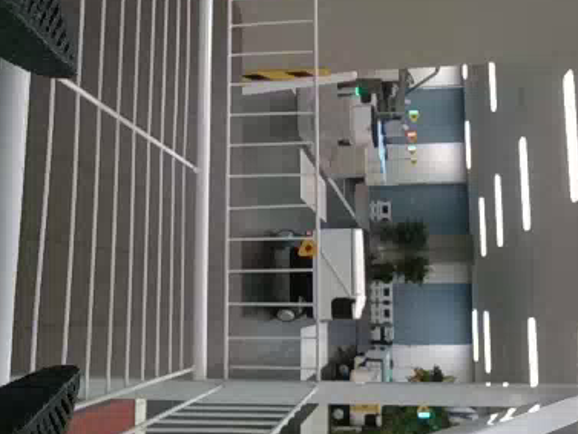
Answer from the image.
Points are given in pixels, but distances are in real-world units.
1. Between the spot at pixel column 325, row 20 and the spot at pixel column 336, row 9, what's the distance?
Around 0.08 m, point to point.
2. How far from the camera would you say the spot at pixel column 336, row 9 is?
Its depth is about 1.85 m.
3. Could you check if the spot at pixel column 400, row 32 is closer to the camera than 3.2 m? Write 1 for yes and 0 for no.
1
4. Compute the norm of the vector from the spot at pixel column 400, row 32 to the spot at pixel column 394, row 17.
Roughly 0.10 m.
